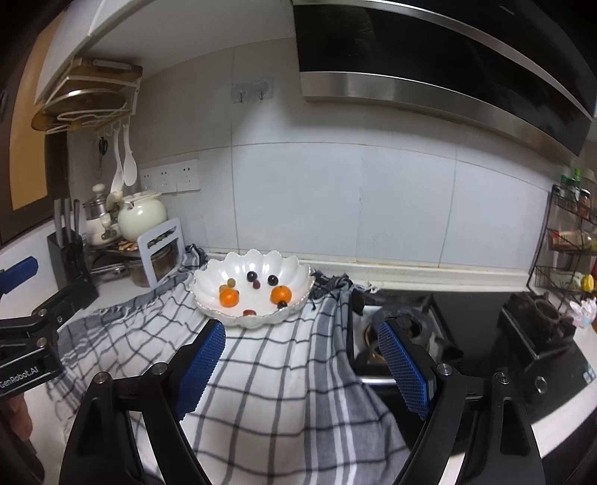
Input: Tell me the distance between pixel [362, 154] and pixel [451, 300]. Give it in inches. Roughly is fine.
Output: 17 in
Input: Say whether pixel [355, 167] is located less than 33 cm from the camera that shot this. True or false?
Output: False
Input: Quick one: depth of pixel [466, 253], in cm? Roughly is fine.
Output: 55 cm
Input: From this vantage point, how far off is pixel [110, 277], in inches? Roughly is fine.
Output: 24 in
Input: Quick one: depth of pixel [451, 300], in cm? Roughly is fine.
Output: 50 cm
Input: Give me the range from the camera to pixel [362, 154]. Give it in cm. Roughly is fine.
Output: 50 cm
